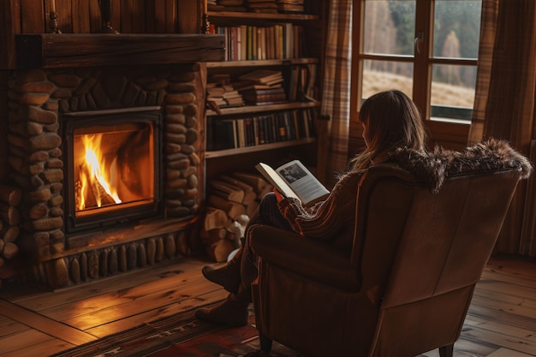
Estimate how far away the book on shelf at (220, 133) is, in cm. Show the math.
Endpoints: (207, 135), (237, 135)
Real size ≈ 19.2 cm
Apparent size = 237 - 207 = 30 px
Focal length ≈ 790 px
Distance = focal length · real size / apparent size = 790 · 19.2 / 30 = 505.6 cm
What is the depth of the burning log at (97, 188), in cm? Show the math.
Endpoints: (82, 163), (82, 209)
Real size ≈ 26.0 cm
Apparent size = 209 - 163 = 46 px
Distance = focal length · real size / apparent size = 790 · 26.0 / 46 = 446.5 cm
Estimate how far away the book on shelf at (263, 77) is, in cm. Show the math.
Endpoints: (239, 77), (282, 77)
Real size ≈ 29.2 cm
Apparent size = 282 - 239 = 43 px
Distance = focal length · real size / apparent size = 790 · 29.2 / 43 = 536.5 cm
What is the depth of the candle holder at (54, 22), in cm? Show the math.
Endpoints: (54, 12), (55, 33)
Real size ≈ 10.7 cm
Apparent size = √((55 - 54)² + (33 - 12)²) = 21 px
Distance = focal length · real size / apparent size = 790 · 10.7 / 21 = 402.5 cm
